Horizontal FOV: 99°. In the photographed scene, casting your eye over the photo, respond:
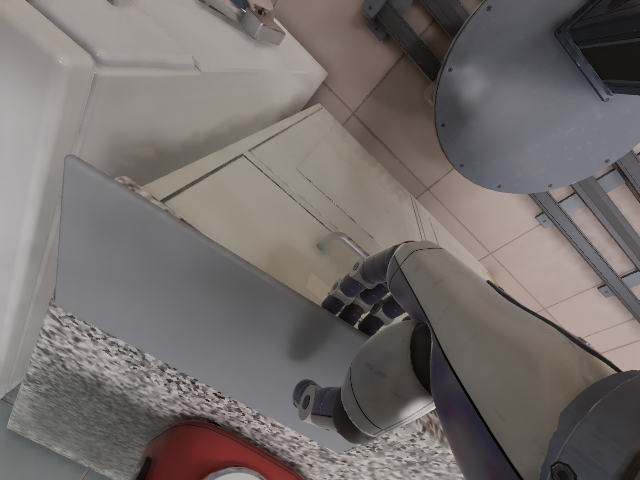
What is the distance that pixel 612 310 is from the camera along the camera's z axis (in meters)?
1.085

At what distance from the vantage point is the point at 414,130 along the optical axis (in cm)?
88.8

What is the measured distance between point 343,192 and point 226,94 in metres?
0.241

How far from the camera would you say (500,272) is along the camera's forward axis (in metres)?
1.089

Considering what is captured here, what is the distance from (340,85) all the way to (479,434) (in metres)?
0.958

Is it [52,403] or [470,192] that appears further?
[470,192]

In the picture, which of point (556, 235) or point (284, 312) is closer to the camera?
point (284, 312)

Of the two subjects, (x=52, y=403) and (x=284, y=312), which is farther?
(x=52, y=403)

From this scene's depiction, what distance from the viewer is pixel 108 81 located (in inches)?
6.37

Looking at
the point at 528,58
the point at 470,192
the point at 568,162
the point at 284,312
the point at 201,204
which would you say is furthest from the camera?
the point at 470,192

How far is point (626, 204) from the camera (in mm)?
886

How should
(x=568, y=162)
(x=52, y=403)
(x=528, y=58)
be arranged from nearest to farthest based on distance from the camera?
(x=52, y=403) < (x=528, y=58) < (x=568, y=162)

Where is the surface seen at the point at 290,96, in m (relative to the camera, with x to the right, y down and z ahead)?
(-0.066, -0.319, 0.613)

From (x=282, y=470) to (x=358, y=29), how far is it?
983 mm

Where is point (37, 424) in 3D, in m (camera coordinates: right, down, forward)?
(-0.391, 0.255, 0.381)

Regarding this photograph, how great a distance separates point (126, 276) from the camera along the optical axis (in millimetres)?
179

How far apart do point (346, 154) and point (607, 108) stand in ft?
1.774

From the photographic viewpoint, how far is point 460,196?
3.174ft

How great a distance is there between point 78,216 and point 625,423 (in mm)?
226

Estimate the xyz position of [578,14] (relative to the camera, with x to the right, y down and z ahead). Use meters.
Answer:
(0.470, -0.410, 0.501)

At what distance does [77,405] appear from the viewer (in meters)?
0.321

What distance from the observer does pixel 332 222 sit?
388 millimetres

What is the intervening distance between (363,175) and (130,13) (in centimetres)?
50.7
